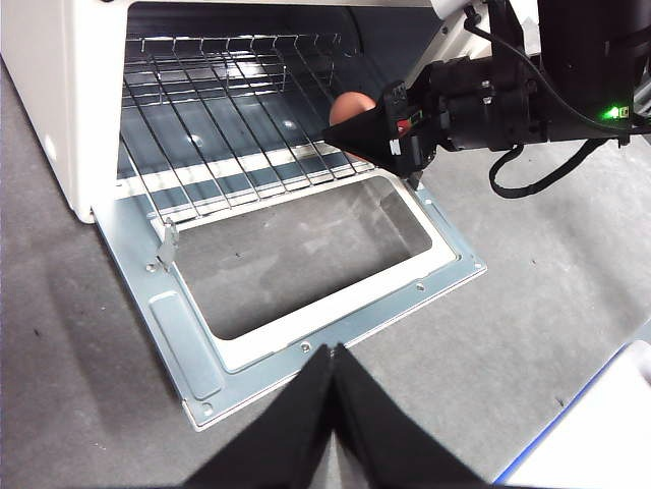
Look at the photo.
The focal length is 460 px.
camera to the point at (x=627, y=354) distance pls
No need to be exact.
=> 52 cm.
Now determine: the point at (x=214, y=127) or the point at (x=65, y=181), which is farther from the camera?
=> The point at (x=214, y=127).
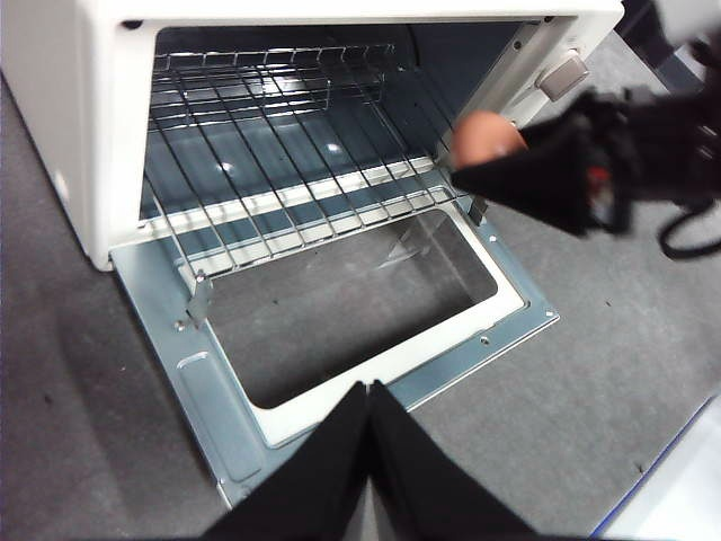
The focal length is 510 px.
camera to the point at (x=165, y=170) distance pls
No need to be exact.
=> 38 cm.
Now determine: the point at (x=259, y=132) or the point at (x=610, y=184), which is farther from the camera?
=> The point at (x=259, y=132).
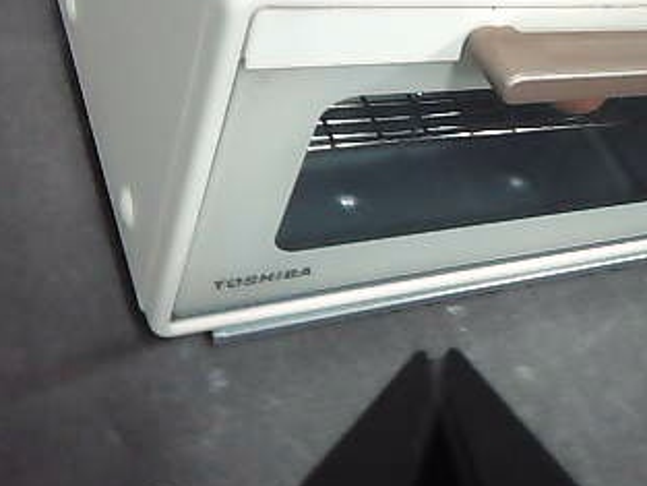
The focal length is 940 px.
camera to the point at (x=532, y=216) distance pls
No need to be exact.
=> 43 cm.
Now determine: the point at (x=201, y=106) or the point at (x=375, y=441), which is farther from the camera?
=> The point at (x=201, y=106).
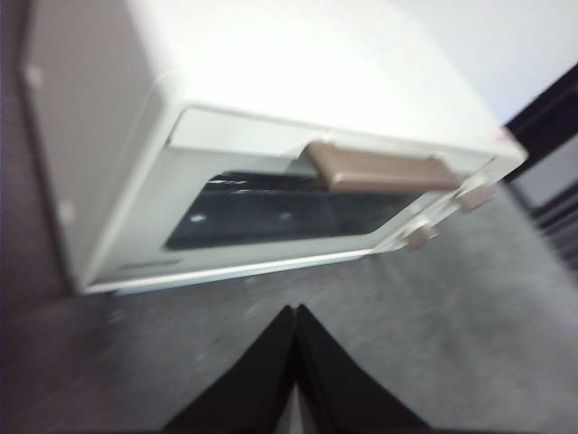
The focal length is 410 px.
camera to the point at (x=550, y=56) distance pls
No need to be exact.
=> 112 cm.
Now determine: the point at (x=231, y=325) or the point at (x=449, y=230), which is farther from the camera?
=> The point at (x=449, y=230).
